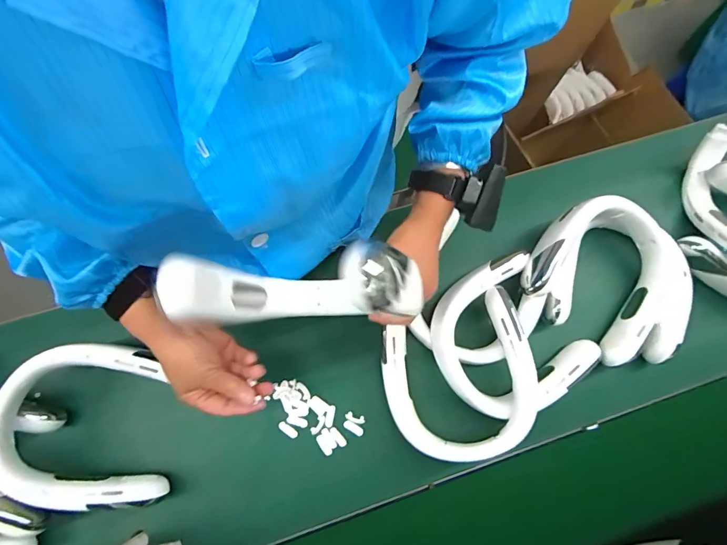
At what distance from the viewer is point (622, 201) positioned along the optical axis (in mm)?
534

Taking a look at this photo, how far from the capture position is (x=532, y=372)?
18.61 inches

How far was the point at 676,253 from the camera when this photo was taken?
56.1cm

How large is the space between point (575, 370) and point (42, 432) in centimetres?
69.6

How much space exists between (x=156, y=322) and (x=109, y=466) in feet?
0.96

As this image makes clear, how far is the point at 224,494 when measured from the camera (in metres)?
0.57

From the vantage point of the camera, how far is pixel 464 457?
1.555 feet

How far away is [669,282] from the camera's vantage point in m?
0.55

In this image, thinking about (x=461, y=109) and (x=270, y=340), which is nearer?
(x=461, y=109)

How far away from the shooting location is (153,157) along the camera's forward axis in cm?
24.5

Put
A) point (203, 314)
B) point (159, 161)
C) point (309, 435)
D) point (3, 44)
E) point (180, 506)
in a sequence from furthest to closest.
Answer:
point (309, 435) → point (180, 506) → point (203, 314) → point (159, 161) → point (3, 44)

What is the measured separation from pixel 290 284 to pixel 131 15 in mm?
316

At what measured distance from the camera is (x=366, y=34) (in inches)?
8.16

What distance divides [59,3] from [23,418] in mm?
550

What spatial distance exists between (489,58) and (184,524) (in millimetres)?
665

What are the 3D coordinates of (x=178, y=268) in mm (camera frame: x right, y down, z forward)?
(-148, -4, 316)

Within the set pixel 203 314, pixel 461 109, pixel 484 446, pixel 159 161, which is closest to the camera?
pixel 159 161

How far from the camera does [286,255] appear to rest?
18.15 inches

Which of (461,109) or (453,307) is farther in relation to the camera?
(453,307)

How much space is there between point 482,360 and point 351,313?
20.1 centimetres

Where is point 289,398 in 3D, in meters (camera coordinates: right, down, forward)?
(-0.104, 0.176, 0.553)

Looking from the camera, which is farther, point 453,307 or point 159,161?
point 453,307

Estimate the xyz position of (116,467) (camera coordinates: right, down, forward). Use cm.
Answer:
(-33.9, 26.7, 54.2)
